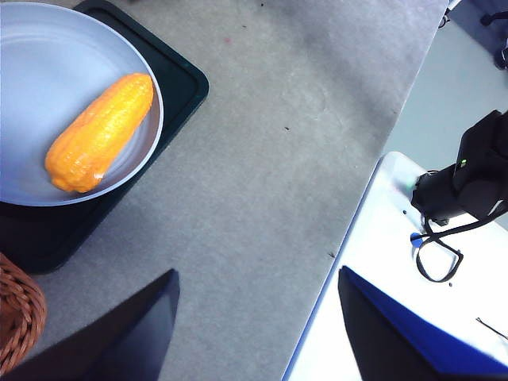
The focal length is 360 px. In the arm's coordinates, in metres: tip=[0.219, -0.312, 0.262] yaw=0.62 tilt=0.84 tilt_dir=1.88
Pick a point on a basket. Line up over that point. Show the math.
Basket: at (24, 313)
Going straight down, the gripper lands at: (179, 327)
Error right in the picture ≈ -0.110 m
Error up in the picture ≈ 0.003 m
Picture right, in the arm's axes = (cos(yaw), sin(yaw)) = (cos(0.62), sin(0.62)) = (0.814, 0.581)
Picture up, in the arm's axes = (-sin(yaw), cos(yaw)) = (-0.581, 0.814)
Move = error right · picture right + error up · picture up = -0.110 · (0.814, 0.581) + 0.003 · (-0.581, 0.814) = (-0.091, -0.061) m
New position = tip + move = (0.219, -0.312) + (-0.091, -0.061) = (0.128, -0.373) m
Distance to move = √((-0.091)² + (-0.061)²) = 0.110 m
Lined up to begin with (within 0.02 m)? 0.110 ≥ 0.02, so no
